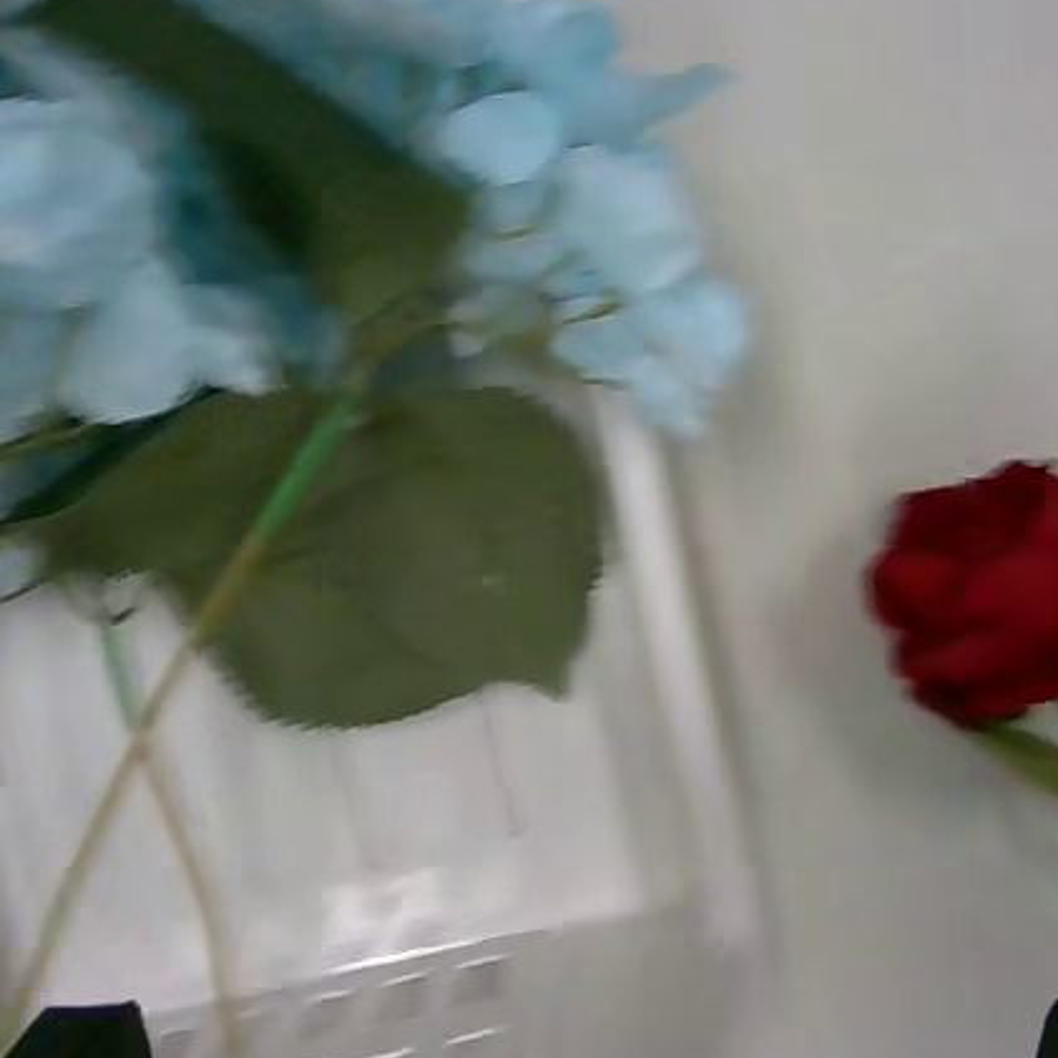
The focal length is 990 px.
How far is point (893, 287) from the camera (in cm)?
33.0
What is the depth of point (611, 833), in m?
0.328
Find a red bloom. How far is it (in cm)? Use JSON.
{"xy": [1003, 591], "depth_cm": 27.7}
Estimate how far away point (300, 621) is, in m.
0.313
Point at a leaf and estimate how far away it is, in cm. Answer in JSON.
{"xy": [433, 549], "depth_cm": 31.1}
